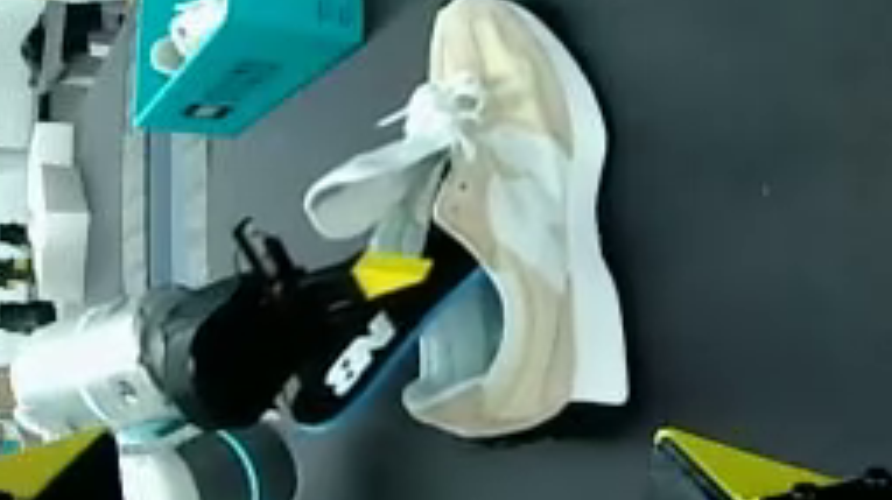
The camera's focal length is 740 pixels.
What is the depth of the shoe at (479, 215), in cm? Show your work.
Actual size: about 16.1 cm
Edge pixels: (321, 230), (596, 204)
Apparent size = sqrt((596 - 321)^2 + (230 - 204)^2) = 276 px
Distance = focal length * actual size / apparent size = 740 * 16.1 / 276 = 43.2 cm
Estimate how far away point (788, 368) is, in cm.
31.4
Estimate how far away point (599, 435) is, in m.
0.42
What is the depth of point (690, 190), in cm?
37.5
